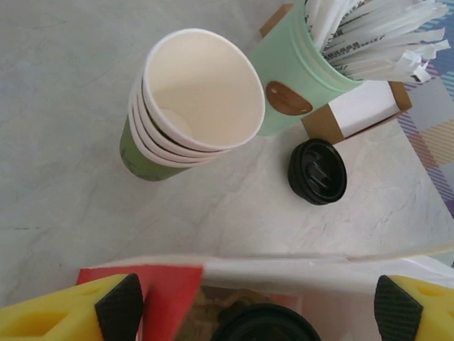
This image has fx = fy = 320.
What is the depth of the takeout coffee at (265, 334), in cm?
23.6
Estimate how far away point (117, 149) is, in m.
0.325
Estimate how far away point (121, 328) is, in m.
0.083
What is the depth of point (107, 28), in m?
0.352
